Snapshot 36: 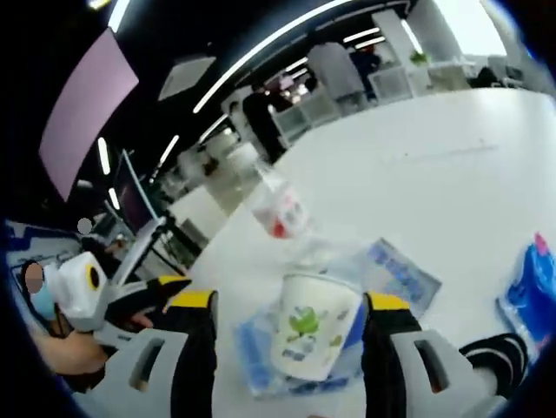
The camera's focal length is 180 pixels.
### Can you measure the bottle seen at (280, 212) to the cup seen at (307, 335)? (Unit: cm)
12.7 cm

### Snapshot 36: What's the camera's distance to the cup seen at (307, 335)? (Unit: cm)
11.1 cm

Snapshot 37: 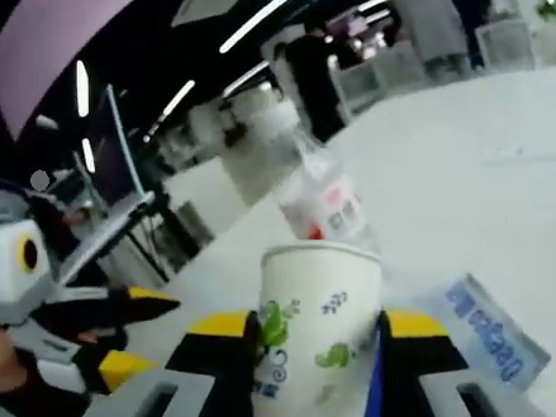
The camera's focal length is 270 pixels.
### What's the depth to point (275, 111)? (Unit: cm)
17.4 cm

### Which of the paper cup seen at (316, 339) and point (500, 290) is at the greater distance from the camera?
Point (500, 290)

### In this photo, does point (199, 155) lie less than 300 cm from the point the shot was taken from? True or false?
False

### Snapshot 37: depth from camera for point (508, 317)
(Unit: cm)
10.7 cm

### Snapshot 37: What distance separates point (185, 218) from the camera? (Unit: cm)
184.7 cm

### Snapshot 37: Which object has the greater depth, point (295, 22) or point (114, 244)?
Point (295, 22)

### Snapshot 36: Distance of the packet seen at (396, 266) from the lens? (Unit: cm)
16.0 cm

